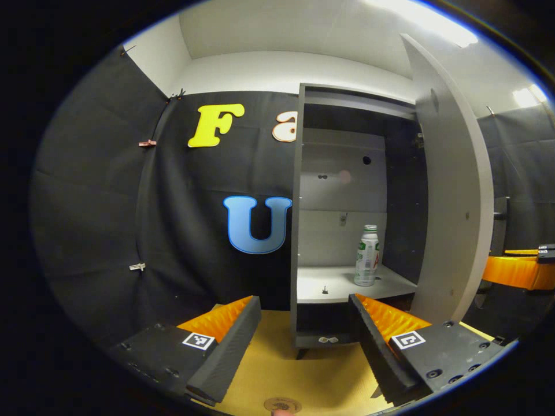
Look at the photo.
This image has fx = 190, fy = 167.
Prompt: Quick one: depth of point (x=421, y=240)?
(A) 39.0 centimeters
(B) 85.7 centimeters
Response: A

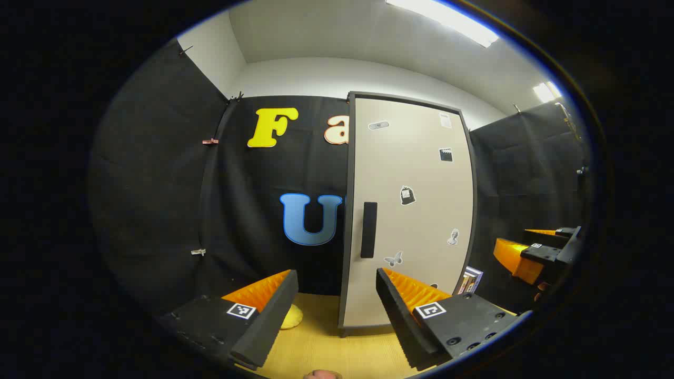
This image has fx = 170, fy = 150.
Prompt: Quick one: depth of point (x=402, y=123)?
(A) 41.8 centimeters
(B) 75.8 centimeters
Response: A

